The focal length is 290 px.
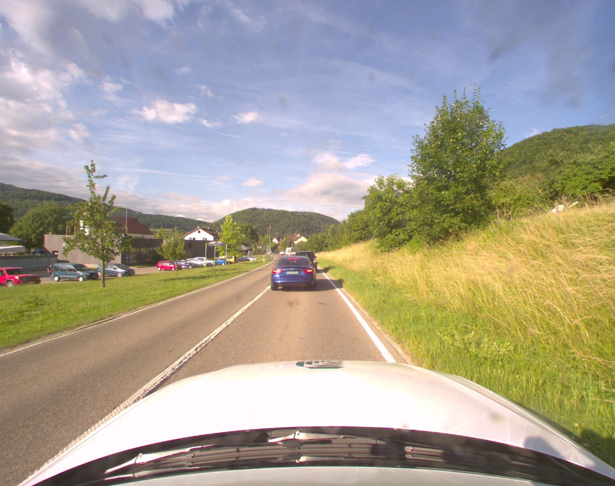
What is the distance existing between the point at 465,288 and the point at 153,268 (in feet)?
167

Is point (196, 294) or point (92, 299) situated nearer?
point (196, 294)

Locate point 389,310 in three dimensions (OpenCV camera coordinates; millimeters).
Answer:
(1960, 1569, 6682)

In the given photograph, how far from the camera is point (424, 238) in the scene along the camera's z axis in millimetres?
18043

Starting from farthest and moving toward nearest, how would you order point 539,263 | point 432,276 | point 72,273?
1. point 72,273
2. point 432,276
3. point 539,263

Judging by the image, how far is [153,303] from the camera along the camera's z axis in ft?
30.1

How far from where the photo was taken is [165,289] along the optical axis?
1283cm

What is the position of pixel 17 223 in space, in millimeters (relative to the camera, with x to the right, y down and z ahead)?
(-61818, -4098, 63865)

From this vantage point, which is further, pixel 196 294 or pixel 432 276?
pixel 196 294

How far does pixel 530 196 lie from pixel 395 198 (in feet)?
69.2

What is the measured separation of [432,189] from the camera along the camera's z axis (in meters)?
14.4

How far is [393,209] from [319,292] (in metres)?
12.1

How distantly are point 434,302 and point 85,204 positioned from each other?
2058 cm

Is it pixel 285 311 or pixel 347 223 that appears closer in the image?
pixel 285 311

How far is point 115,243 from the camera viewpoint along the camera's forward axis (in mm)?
17352

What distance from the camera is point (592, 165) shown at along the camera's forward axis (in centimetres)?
2104

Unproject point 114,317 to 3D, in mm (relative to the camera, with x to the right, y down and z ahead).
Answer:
(-4777, 1830, 7303)

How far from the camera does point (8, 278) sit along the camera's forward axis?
2326 cm

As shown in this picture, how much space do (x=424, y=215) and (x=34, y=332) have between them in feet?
48.4

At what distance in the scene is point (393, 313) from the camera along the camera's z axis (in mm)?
6348

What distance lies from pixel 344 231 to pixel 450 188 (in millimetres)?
36069

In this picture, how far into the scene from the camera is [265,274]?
2016 centimetres

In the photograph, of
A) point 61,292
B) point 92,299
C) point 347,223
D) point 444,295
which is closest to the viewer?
point 444,295
